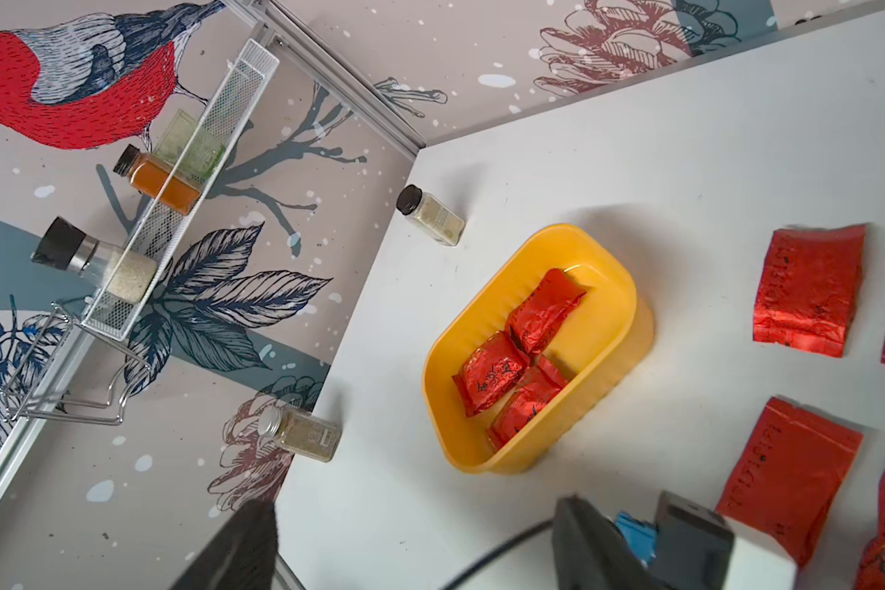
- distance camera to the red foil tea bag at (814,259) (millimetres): 356
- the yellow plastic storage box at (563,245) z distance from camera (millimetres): 516
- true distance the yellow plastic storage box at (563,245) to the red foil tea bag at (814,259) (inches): 8.3
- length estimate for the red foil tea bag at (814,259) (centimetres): 9.0
